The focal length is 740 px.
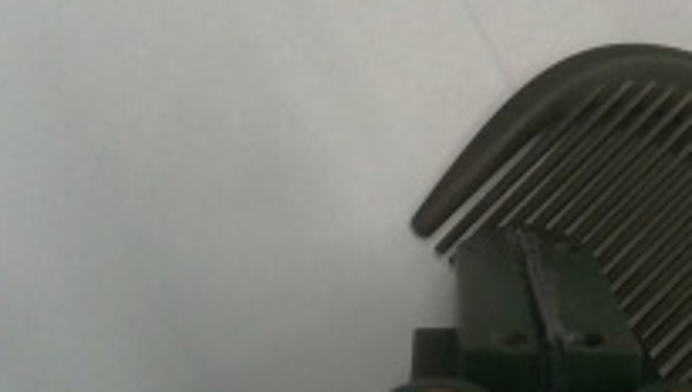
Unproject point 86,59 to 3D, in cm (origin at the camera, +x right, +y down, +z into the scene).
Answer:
(-4.4, -2.3, 13.7)

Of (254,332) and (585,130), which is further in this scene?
(254,332)

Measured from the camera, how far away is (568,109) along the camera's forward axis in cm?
9.4

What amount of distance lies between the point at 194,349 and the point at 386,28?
6.1cm

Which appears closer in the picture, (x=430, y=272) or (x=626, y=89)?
(x=626, y=89)

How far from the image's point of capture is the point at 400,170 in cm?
11.9

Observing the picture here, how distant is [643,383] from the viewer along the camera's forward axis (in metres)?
0.07

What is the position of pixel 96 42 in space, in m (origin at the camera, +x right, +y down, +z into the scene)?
(-0.042, -0.026, 0.137)

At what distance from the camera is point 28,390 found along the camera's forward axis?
0.12 m

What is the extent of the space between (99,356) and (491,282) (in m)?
0.07

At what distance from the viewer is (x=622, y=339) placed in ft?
0.24

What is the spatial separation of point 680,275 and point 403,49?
2.37 inches

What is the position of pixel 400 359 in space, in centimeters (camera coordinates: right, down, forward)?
(0.9, 2.5, 11.1)

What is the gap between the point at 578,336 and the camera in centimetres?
7.4

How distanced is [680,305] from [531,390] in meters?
0.03

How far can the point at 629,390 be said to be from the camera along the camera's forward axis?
0.234 ft

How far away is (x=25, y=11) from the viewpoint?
14.2cm

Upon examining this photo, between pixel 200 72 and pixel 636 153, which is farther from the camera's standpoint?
pixel 200 72

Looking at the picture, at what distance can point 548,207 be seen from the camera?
3.69 inches

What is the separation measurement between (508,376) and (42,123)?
0.317 feet

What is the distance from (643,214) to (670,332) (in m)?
0.01
